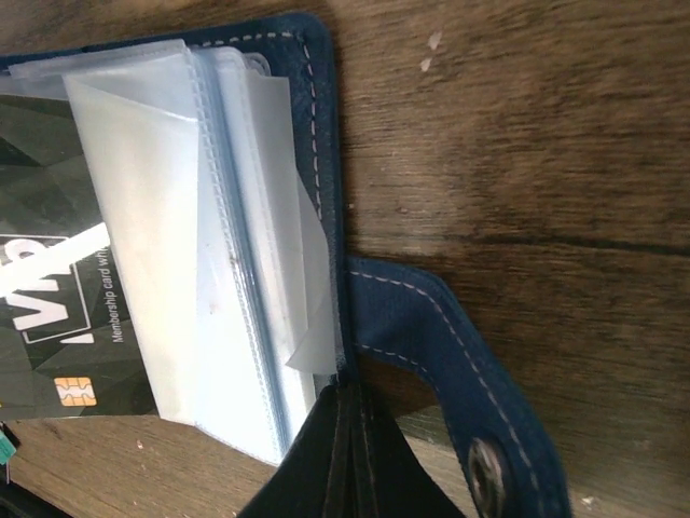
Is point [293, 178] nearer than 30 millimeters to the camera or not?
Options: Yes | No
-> No
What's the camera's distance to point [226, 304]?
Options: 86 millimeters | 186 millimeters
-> 86 millimeters
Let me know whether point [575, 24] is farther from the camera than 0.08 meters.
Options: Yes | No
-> No
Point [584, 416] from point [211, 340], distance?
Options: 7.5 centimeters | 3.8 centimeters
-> 7.5 centimeters
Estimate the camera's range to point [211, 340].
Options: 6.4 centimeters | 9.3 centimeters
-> 9.3 centimeters
